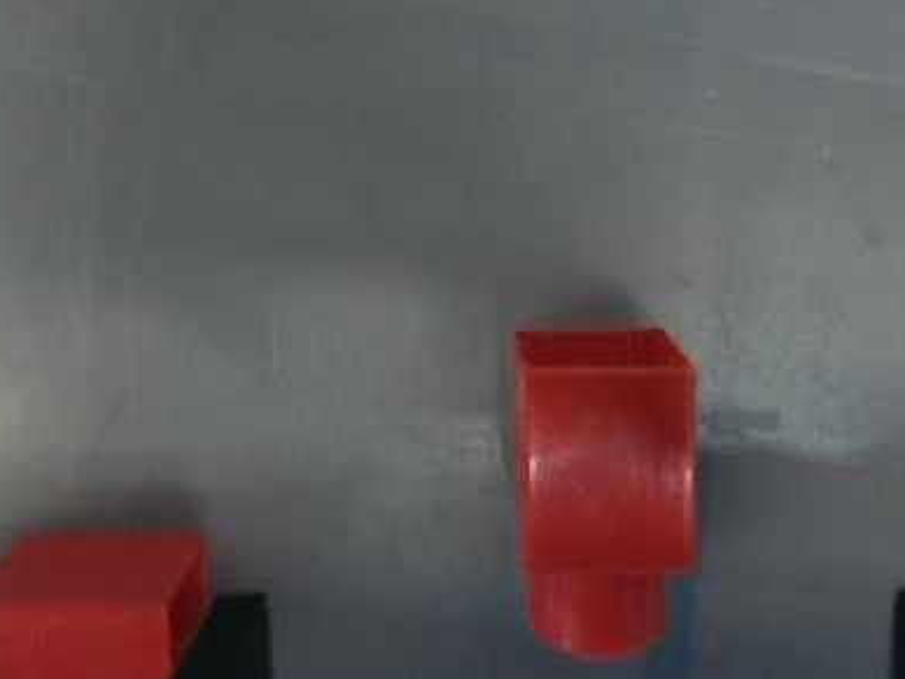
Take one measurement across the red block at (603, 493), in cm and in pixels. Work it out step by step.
Real size ≈ 3.1 cm
Edges: (518, 493), (696, 493)
Apparent size = 696 - 518 = 178 px
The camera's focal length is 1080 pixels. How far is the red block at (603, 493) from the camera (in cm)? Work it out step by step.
Depth = focal length · real size / apparent size = 1080 · 3.1 / 178 = 18.8 cm
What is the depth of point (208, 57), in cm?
21.3
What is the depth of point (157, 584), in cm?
19.8
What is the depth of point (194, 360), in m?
0.220
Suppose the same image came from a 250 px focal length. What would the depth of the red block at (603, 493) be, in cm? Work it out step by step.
Depth = focal length · real size / apparent size = 250 · 3.1 / 178 = 4.4 cm
